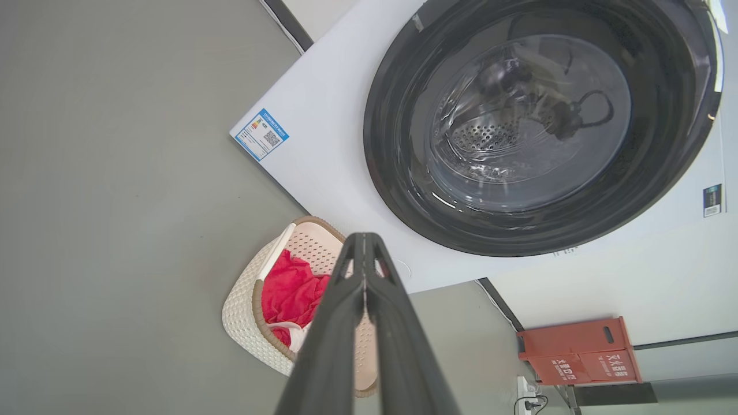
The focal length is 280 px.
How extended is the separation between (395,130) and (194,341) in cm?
47.1

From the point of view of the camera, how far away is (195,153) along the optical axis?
0.544 metres

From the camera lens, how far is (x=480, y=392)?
1.077 metres

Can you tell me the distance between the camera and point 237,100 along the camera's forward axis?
671 mm

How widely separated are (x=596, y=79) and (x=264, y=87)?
0.724 m

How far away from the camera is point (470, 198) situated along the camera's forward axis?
573mm

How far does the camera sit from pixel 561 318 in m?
1.510

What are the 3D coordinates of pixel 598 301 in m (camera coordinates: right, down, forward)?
(1.107, 0.453, 1.354)

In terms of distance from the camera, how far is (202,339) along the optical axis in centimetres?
44.8

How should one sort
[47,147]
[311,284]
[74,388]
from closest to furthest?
[74,388]
[47,147]
[311,284]

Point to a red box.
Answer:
[580, 350]

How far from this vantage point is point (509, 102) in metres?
0.464

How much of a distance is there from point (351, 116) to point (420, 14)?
195mm

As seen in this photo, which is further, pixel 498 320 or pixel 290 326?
pixel 498 320

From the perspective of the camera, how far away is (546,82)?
1.404 ft

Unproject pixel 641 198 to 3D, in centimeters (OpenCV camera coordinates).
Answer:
(44.4, -1.5, 44.9)

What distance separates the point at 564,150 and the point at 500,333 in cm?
123.9

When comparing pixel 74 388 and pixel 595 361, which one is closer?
pixel 74 388
